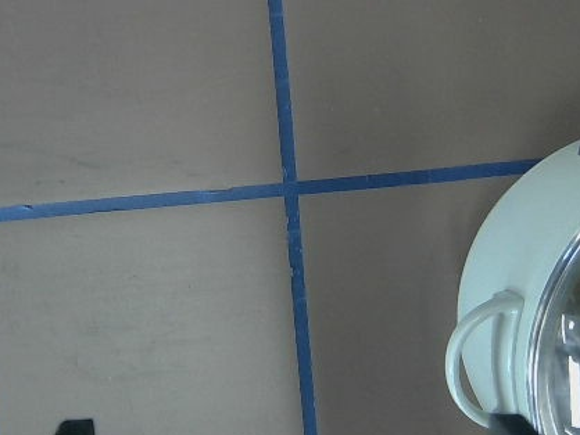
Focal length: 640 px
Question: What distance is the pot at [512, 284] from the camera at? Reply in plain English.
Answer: 36.6 cm from the camera.

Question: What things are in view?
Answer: A grey surface with crossed blue lines, a white pot with a looped handle, and two dark gripper tips.

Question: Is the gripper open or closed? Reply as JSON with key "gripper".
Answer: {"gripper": "open"}

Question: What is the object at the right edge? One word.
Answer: Pot

